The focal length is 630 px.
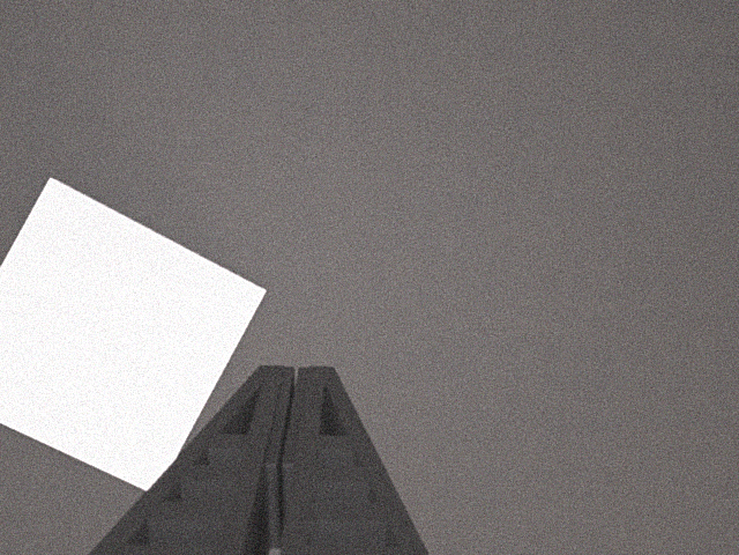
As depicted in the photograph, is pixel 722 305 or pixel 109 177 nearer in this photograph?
pixel 109 177

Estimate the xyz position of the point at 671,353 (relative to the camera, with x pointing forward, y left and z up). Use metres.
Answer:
(0.167, -0.079, -0.020)

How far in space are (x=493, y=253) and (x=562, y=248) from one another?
18mm

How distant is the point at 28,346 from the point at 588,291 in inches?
5.29

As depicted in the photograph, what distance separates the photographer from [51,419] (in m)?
0.14

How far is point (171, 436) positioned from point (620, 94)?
138 mm

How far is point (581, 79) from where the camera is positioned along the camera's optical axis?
0.16 metres

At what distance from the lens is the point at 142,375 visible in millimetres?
145

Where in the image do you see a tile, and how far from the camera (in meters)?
[112, 334], 0.144 meters

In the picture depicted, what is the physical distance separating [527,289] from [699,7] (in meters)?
0.09

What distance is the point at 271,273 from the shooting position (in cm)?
15.2

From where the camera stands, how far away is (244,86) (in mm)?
149

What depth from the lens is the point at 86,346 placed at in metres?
0.14

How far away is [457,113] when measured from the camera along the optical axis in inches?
6.15

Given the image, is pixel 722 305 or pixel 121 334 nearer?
pixel 121 334

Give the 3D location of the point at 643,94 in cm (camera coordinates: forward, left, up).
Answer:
(16.2, -7.0, 4.7)

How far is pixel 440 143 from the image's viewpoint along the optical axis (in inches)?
6.14
